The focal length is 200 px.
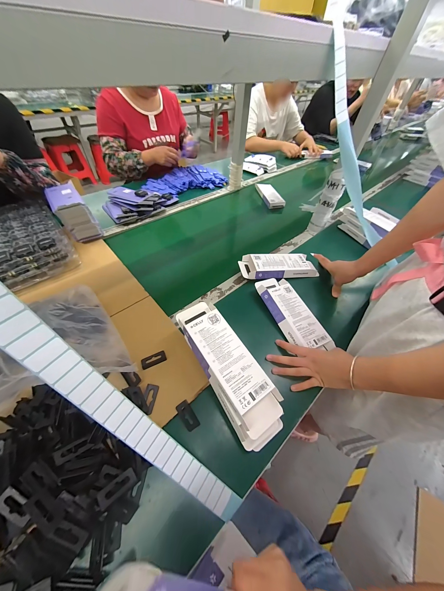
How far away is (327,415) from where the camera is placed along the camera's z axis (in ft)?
1.618

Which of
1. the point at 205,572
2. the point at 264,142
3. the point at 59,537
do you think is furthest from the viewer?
the point at 264,142

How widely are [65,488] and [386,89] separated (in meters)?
0.965

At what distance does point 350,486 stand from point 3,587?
3.746 ft

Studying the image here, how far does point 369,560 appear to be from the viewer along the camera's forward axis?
76.0 cm

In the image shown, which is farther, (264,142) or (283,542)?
(264,142)

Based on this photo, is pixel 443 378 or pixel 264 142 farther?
pixel 264 142

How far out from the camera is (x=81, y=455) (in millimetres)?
299

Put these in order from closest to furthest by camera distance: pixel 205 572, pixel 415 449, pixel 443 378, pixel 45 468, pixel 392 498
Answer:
1. pixel 443 378
2. pixel 45 468
3. pixel 205 572
4. pixel 392 498
5. pixel 415 449

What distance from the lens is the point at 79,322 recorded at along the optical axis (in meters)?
0.402

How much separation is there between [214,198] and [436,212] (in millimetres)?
738

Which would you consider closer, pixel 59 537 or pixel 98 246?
pixel 59 537

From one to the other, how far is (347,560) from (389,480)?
346 millimetres

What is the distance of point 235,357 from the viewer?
34.2cm

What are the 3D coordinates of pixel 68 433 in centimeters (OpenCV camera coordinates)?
(-23.6, 21.2, 31.0)

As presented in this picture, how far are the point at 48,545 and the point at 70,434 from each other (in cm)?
11.3

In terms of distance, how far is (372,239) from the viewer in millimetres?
520

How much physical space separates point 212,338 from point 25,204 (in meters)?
0.797

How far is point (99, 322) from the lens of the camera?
41.6cm

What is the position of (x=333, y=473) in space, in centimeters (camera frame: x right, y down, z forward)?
(49.8, 79.3, 89.7)

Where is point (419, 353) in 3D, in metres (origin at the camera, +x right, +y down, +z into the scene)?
(0.237, 0.070, 0.242)

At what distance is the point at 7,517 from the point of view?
0.813ft

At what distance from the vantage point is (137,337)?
45.1 cm
